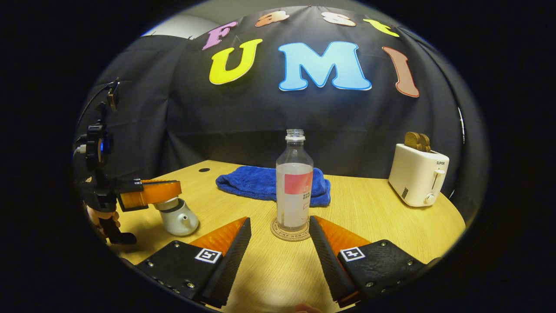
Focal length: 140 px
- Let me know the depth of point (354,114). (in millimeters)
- 402 millimeters
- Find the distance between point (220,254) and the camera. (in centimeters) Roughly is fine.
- 6 centimeters
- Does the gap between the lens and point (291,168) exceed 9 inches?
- no
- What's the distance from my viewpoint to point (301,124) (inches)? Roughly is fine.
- 19 inches
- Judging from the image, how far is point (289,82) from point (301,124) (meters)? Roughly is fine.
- 0.20 meters
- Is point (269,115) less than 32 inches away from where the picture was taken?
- yes
